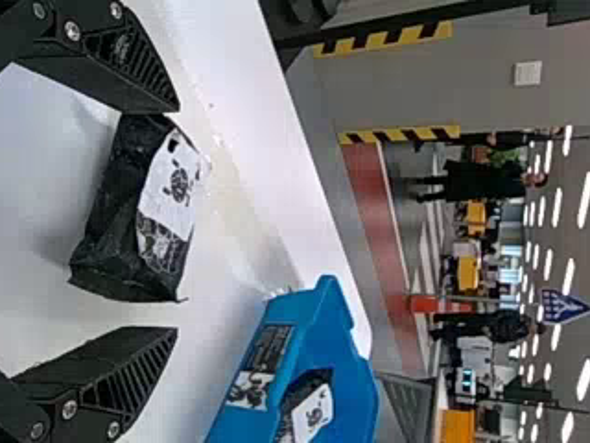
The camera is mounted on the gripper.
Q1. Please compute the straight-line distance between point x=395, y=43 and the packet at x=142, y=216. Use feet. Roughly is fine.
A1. 7 feet

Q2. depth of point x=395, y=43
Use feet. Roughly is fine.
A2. 7 feet

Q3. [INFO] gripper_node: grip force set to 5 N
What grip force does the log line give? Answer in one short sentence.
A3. The grip force was set to 5 N.

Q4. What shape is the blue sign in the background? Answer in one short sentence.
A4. The blue sign is triangular.

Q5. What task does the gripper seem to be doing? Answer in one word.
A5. Packing

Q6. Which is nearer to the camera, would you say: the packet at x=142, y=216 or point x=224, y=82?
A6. the packet at x=142, y=216

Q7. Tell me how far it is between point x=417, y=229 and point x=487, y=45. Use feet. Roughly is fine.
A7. 12 feet

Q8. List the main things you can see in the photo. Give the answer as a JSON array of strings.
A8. ["black gripper fingers", "black packets with white labels", "blue bin", "white table", "people in dark clothes", "yellow and black striped edging", "blue sign", "ceiling lights"]

